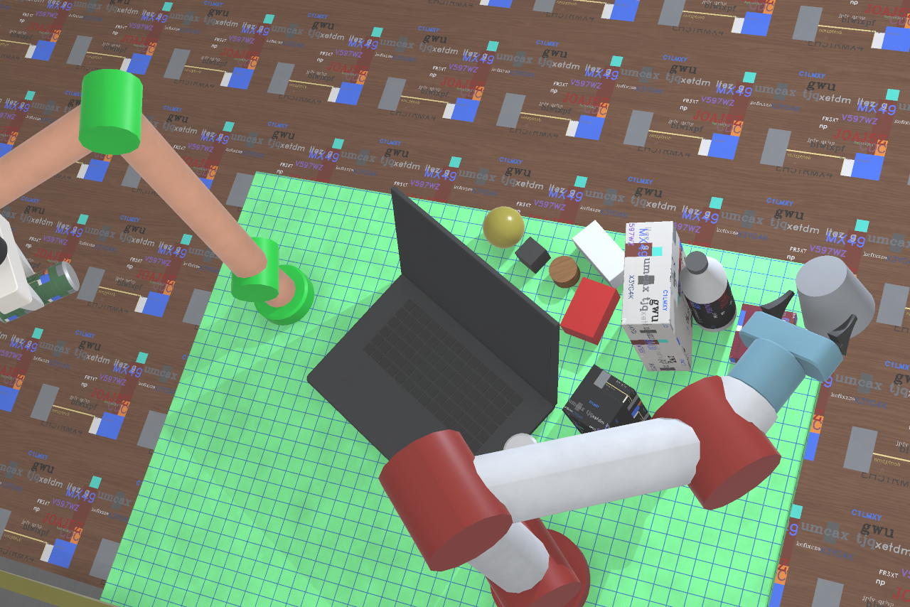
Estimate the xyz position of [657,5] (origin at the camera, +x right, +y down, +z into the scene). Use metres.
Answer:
(0.467, -0.688, 3.224)

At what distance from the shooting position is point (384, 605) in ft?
6.87

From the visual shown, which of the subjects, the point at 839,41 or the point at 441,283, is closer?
the point at 441,283

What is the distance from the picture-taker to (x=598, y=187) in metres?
3.10

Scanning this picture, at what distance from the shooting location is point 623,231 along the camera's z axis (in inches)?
120.07

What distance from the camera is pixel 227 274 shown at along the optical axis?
2.38 m

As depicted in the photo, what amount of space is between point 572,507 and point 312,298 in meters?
0.83

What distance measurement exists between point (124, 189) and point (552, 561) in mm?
1962

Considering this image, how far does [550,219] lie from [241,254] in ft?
3.77

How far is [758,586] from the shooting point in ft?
6.37

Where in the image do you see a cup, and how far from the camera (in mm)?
[832,296], 1678 mm

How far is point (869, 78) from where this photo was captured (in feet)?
9.86

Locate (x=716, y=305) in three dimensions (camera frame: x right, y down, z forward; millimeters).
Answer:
(373, 3, 1993)

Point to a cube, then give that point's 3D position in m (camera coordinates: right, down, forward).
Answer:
(532,255), at (0.122, -0.075, 2.184)

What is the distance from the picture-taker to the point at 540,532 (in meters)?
1.93

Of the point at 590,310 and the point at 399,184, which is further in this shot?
the point at 399,184

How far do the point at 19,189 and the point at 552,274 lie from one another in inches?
31.59

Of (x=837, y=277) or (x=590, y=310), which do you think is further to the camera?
(x=590, y=310)

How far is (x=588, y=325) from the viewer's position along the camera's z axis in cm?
211.4
